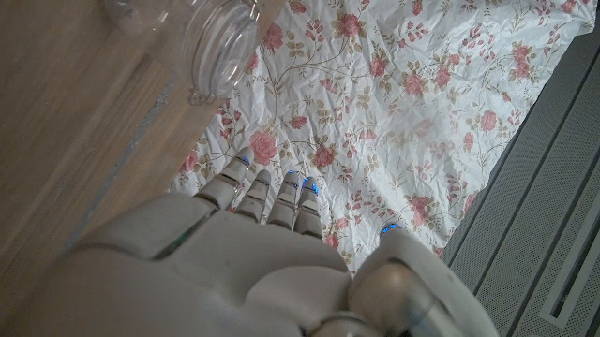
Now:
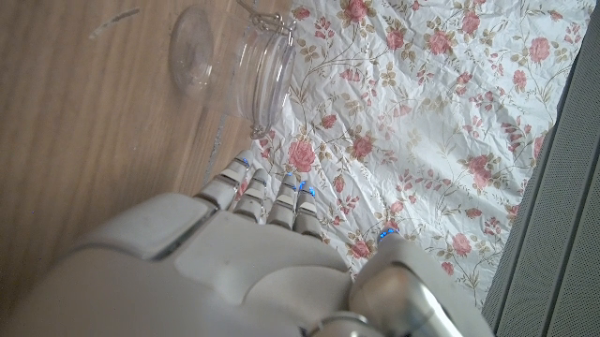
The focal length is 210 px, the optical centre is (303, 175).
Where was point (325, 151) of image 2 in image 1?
[288, 150]
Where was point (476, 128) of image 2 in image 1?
[426, 171]
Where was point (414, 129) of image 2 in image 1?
[374, 155]
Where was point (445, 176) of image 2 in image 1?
[390, 206]
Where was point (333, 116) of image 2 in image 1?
[303, 118]
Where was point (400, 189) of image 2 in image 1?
[349, 207]
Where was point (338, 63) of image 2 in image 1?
[321, 69]
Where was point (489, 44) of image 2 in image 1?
[453, 102]
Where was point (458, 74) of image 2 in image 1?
[423, 118]
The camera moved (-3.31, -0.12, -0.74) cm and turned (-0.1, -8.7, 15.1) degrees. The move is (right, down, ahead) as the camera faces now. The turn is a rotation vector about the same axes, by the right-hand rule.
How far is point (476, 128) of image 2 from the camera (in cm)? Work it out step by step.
Match in image 1: (426, 171)
Lens distortion: small
Without the rotation = (426, 171) rotated by (0.1, 8.7, -15.1) degrees = (467, 130)
Parallax in x = 467 - 476 = -9 px, too small to triangulate
Depth by eye: about 60.0 cm
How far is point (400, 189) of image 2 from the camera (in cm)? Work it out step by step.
Match in image 1: (349, 207)
Lens distortion: small
Without the rotation = (349, 207) rotated by (0.1, 8.7, -15.1) degrees = (391, 190)
Parallax in x = 391 - 400 = -9 px, too small to triangulate
Depth by eye: about 61.5 cm
